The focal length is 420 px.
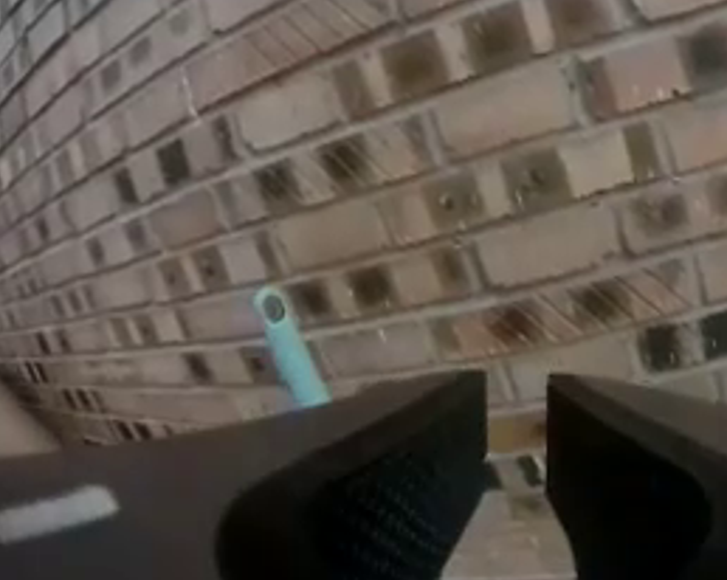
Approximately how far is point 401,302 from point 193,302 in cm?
27.6

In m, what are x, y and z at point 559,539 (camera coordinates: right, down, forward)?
(0.212, 0.319, 0.477)

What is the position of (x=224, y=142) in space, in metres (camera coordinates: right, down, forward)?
(-0.146, -0.140, 0.426)

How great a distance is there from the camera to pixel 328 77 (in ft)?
1.135

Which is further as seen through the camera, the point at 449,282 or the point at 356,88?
the point at 449,282

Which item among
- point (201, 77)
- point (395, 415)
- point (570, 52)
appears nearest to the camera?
point (395, 415)

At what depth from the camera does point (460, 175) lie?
13.00 inches

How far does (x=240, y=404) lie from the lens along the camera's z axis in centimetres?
58.7

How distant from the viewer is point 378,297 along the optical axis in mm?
417

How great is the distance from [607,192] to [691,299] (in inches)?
4.84

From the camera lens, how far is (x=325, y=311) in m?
0.454

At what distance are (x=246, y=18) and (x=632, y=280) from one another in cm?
42.2

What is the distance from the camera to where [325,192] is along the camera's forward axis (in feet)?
1.294

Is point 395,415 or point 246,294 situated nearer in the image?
point 395,415

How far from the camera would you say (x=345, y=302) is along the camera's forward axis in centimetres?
43.8

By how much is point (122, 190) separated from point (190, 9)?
0.795 feet

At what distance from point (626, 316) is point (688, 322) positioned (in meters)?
0.056

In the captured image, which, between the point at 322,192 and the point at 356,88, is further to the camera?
the point at 322,192

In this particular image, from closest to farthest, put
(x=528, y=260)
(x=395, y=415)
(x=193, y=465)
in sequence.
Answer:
(x=193, y=465)
(x=395, y=415)
(x=528, y=260)

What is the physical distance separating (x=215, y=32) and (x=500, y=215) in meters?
0.328

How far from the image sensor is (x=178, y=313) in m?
0.568

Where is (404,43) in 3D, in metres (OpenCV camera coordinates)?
(0.023, -0.194, 0.304)

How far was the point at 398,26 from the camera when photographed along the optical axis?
0.300 metres
